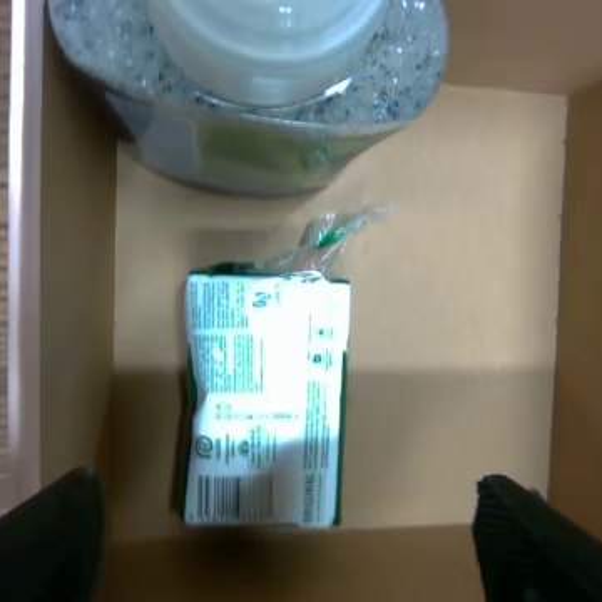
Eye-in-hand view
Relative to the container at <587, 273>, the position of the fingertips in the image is lower.
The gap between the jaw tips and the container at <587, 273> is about 17.2 centimeters.
